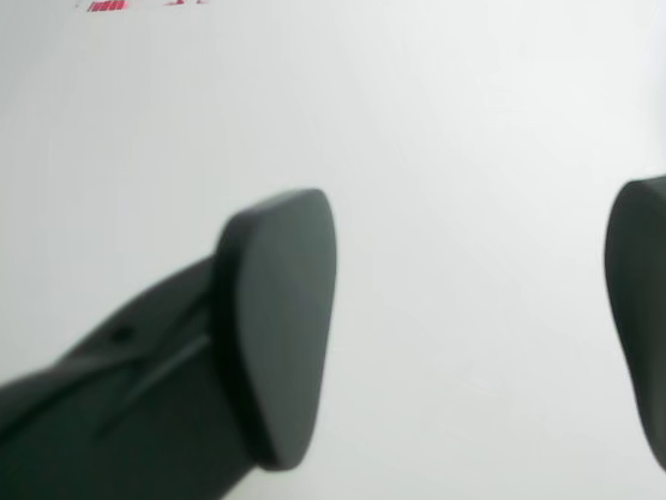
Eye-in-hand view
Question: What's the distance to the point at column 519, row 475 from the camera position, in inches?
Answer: 7.8

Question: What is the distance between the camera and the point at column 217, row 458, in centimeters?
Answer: 9.0

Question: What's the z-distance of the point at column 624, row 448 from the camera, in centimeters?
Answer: 18.9

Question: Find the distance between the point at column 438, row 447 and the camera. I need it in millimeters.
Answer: 215

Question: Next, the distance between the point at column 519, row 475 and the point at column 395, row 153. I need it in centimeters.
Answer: 14.5

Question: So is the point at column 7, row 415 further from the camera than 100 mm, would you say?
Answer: no

